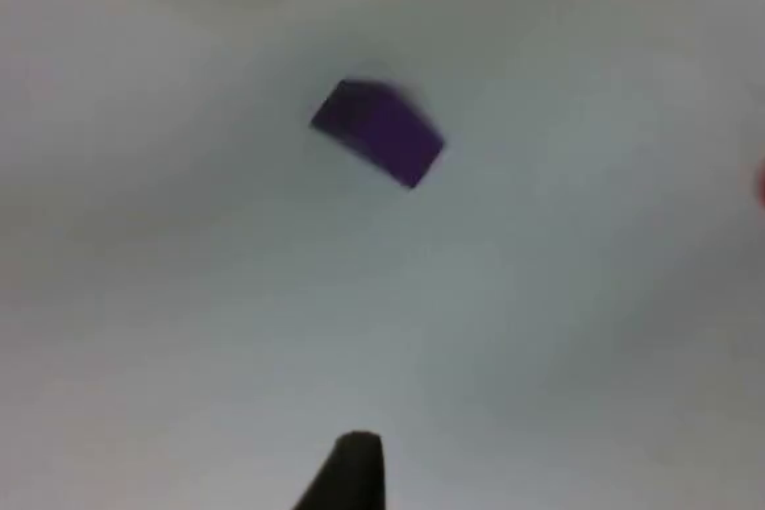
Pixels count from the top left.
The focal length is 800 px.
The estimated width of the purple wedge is 33 millimeters.
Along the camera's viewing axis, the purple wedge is 347 millimeters out.
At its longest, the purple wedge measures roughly 58 millimeters.
